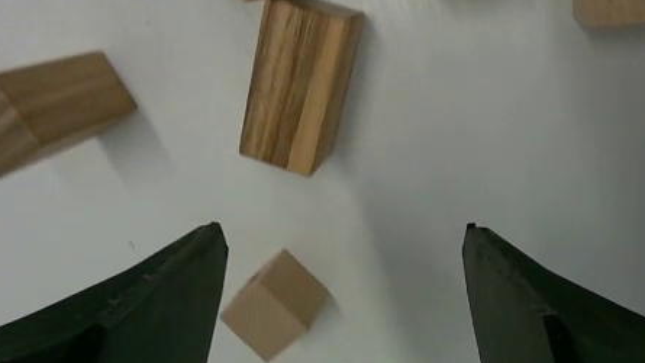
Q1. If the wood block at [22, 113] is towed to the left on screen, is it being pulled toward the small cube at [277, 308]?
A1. no

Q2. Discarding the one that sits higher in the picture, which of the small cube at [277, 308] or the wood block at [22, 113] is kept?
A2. the small cube

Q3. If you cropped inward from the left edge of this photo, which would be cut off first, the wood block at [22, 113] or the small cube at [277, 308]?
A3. the wood block

